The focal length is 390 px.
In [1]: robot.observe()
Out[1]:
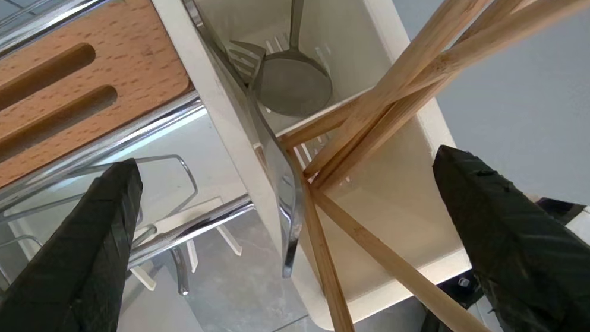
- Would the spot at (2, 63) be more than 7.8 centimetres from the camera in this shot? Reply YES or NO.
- YES.
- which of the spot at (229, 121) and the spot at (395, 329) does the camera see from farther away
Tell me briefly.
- Probably the spot at (395, 329).
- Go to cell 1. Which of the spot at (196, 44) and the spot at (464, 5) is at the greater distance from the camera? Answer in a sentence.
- The farther one is the spot at (196, 44).
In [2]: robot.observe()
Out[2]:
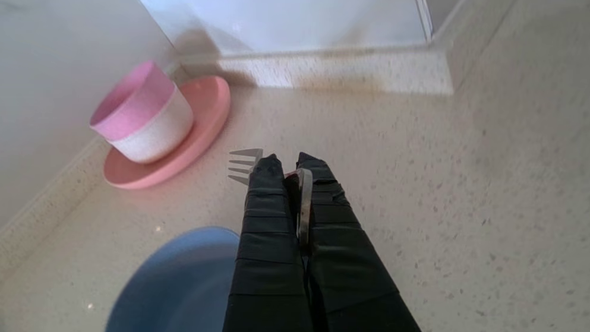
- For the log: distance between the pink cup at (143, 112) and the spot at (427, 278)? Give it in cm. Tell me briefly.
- Straight line: 32.8 centimetres.
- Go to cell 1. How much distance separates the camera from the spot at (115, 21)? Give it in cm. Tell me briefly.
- Around 15.9 centimetres.
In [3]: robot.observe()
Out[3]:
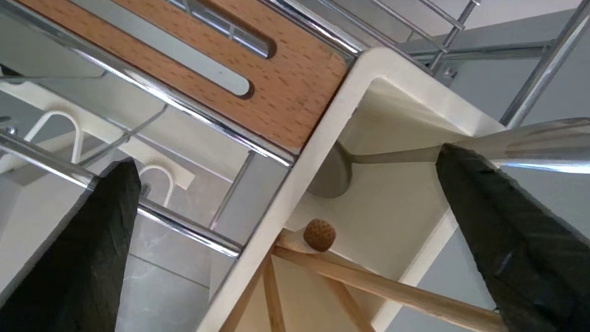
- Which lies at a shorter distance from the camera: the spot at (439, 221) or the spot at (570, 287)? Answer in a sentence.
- The spot at (570, 287) is the nearer one.
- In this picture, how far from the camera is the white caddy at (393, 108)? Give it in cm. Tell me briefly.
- About 20.1 centimetres from the camera.
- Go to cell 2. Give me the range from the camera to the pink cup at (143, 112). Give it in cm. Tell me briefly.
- Approximately 41.5 centimetres.
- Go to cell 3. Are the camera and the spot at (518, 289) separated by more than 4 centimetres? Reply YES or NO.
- YES.
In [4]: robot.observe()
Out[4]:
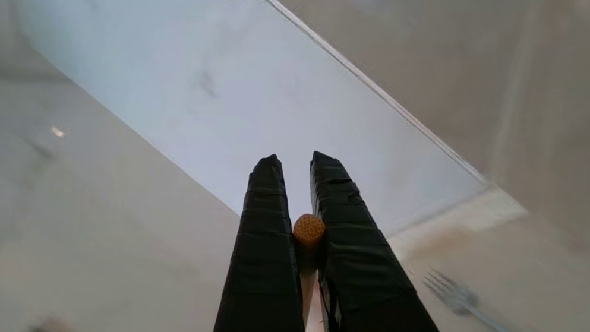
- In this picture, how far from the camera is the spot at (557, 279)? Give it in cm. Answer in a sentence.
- It's 33.1 centimetres away.
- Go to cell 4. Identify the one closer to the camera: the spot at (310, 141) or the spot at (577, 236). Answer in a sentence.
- That's the spot at (577, 236).
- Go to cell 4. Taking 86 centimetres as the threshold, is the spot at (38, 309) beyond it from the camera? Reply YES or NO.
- NO.
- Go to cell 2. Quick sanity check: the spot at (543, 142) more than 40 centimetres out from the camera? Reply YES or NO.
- NO.
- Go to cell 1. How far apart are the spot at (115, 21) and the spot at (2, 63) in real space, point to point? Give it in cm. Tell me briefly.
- Around 4.9 centimetres.
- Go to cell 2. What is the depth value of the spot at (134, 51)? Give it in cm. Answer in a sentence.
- The spot at (134, 51) sits about 58.4 centimetres away.
